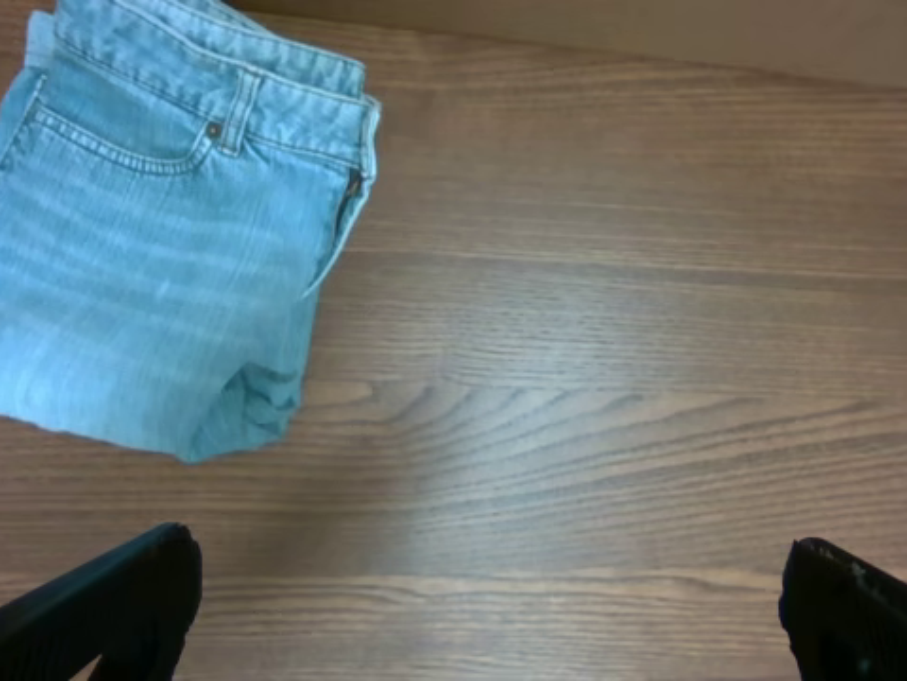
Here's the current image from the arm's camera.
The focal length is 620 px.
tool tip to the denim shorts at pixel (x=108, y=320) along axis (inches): 9.4
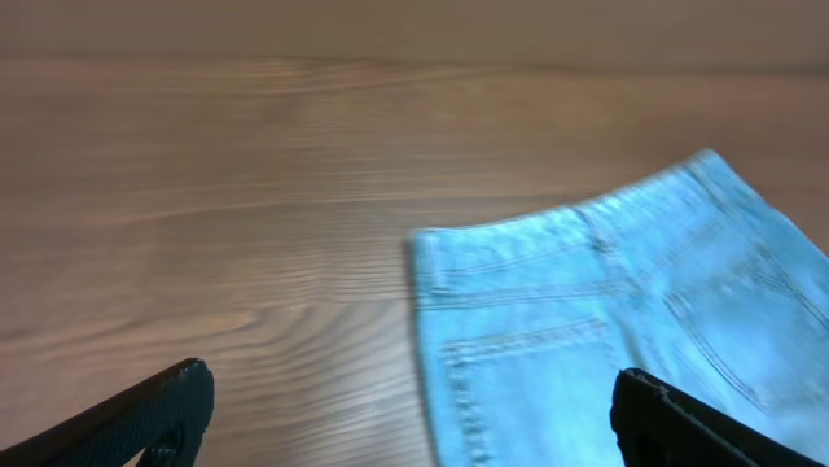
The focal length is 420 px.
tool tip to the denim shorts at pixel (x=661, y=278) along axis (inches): 10.0
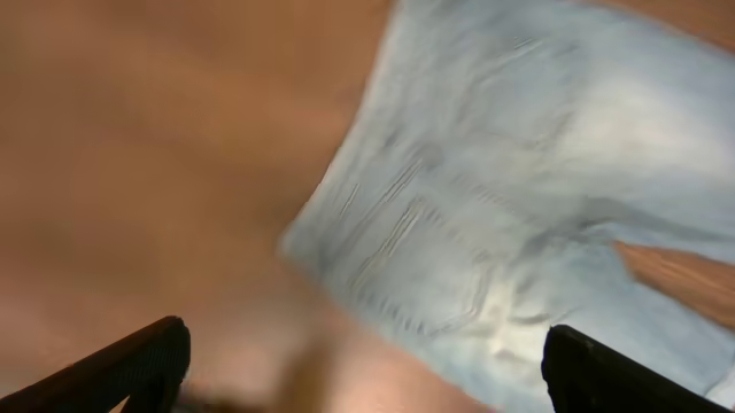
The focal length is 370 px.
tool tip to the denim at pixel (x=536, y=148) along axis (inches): 13.2
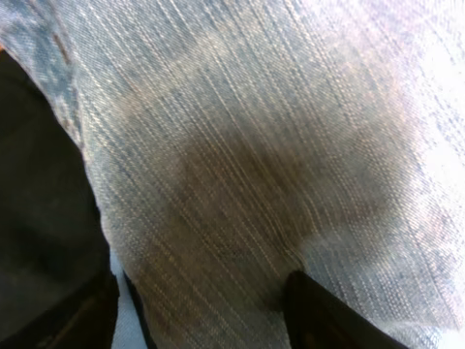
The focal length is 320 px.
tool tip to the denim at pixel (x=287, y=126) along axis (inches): 0.6
